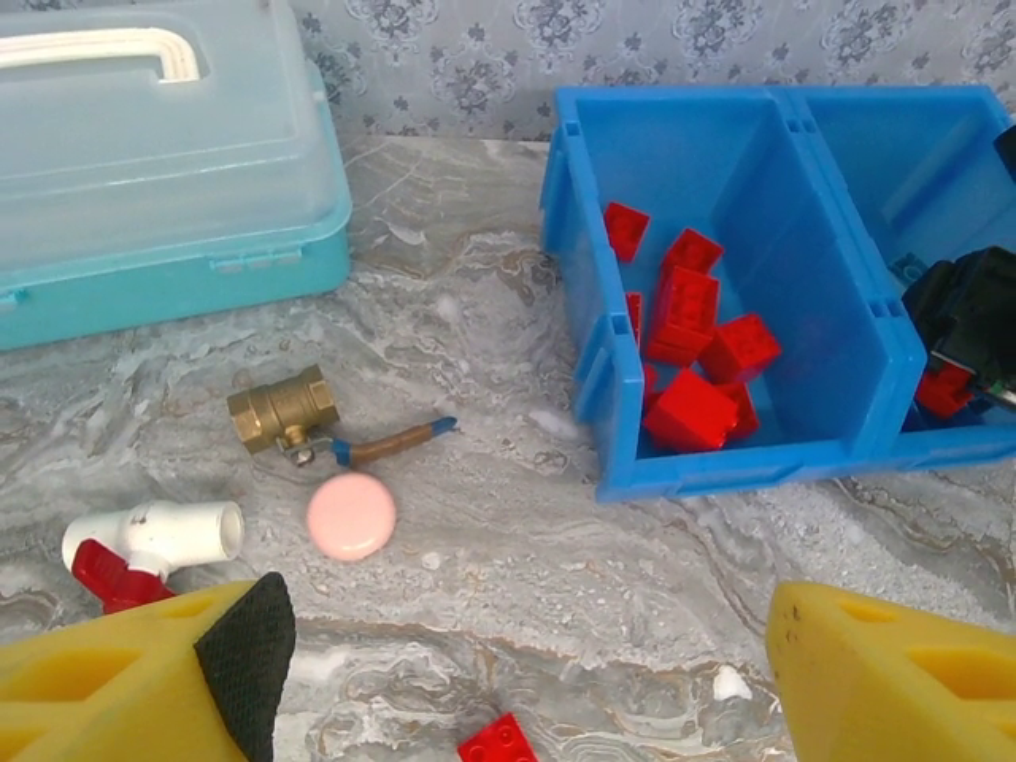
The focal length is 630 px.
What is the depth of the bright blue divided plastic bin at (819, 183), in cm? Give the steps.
Actual span: about 24.9 cm
Opposite edges: (778, 88), (778, 481)
Apparent span = 481 - 88 = 393 px
Distance from the camera = focal length * actual span / apparent span = 630 * 24.9 / 393 = 39.9 cm
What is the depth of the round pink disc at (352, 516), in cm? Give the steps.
Actual span: about 4.8 cm
Opposite edges: (307, 516), (394, 516)
Apparent span = 394 - 307 = 87 px
Distance from the camera = focal length * actual span / apparent span = 630 * 4.8 / 87 = 34.8 cm
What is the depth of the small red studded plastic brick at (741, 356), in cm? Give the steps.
Actual span: about 4.0 cm
Opposite edges: (719, 325), (755, 376)
Apparent span = sqrt((755 - 719)^2 + (376 - 325)^2) = 62 px
Distance from the camera = focal length * actual span / apparent span = 630 * 4.0 / 62 = 40.6 cm
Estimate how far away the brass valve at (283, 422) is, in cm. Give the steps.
Actual span: about 5.4 cm
Opposite edges: (240, 438), (334, 404)
Apparent span = sqrt((334 - 240)^2 + (438 - 404)^2) = 100 px
Distance from the camera = focal length * actual span / apparent span = 630 * 5.4 / 100 = 34.0 cm
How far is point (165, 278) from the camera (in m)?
0.362
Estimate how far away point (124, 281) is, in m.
0.355
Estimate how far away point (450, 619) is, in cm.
34.4
